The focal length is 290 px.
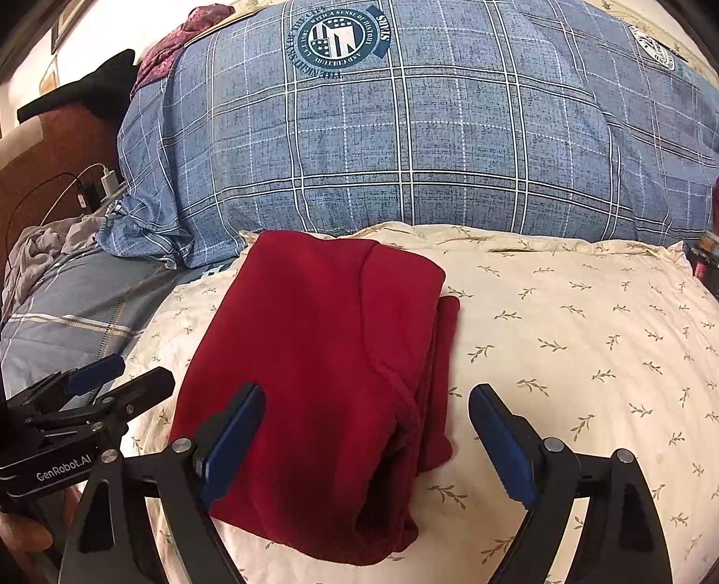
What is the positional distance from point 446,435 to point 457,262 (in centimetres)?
20.5

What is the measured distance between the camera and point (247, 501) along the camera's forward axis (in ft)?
0.37

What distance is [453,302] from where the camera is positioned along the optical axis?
0.24 meters

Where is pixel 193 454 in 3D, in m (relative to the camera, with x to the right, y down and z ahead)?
(-0.049, 0.047, 0.064)

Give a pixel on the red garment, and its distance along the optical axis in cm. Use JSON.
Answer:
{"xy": [321, 360], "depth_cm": 17.1}

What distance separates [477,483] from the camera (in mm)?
140

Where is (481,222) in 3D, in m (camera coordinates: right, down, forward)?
(0.165, -0.097, 0.360)

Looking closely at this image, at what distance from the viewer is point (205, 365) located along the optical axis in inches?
7.28

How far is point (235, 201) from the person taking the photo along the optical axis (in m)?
0.40

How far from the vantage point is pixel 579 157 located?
0.27m

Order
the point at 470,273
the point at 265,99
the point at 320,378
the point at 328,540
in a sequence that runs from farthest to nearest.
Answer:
the point at 265,99 > the point at 470,273 > the point at 320,378 > the point at 328,540

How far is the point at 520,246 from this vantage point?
32.5 cm

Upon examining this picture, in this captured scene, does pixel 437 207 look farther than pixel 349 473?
Yes

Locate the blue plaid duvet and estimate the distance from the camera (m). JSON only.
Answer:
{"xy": [405, 127], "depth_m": 0.330}

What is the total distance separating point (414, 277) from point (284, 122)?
313 millimetres

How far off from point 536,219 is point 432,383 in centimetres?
29.4

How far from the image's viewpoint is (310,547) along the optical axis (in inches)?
3.57

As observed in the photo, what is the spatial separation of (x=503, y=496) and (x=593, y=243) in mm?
364

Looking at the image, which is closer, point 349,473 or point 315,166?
point 349,473
